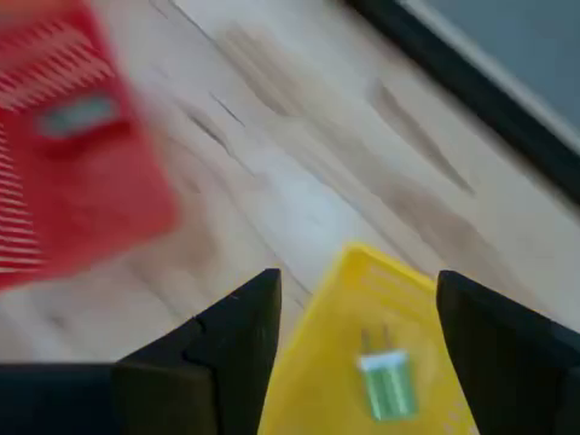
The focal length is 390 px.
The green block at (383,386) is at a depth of 8.5 inches.
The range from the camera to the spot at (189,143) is 11.2 inches.
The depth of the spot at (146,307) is 10.2 inches.
